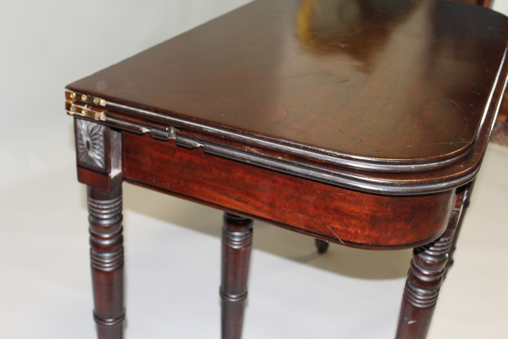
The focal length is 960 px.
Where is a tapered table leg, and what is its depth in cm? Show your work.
Position in the image: (460, 225)
Opposite edges: (444, 277), (473, 180)
Apparent size = √((473 - 444)² + (277 - 180)²) = 101 px
Real size ≈ 18.8 cm
Depth = focal length · real size / apparent size = 960 · 18.8 / 101 = 178.7 cm
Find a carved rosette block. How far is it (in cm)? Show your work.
Position in the image: (91, 144)
Opposite edges: (85, 120), (96, 169)
Apparent size = √((96 - 85)² + (169 - 120)²) = 50 px
Real size ≈ 6.8 cm
Depth = focal length · real size / apparent size = 960 · 6.8 / 50 = 130.6 cm
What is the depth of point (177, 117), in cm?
123.3
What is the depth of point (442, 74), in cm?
145.9
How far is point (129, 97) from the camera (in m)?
1.272
